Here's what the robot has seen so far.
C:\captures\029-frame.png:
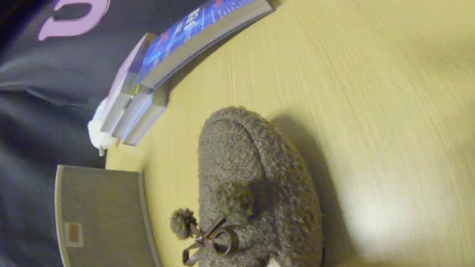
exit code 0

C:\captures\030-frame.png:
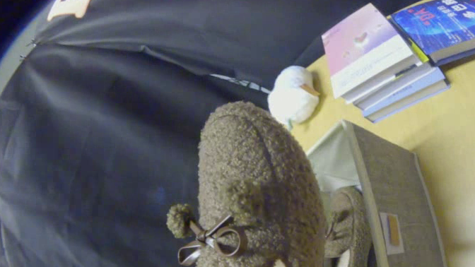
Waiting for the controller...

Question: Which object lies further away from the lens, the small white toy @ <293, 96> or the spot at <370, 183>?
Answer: The small white toy @ <293, 96>

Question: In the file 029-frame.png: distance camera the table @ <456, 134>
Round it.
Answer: 10 cm

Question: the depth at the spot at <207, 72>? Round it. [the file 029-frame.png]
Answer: 36 cm

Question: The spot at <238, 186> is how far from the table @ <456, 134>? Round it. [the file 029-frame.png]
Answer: 15 cm

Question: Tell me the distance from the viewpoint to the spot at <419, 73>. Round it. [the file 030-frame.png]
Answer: 27 cm

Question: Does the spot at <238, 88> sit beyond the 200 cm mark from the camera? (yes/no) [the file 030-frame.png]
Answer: No

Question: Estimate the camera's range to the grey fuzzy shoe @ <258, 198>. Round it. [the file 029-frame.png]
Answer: 13 cm

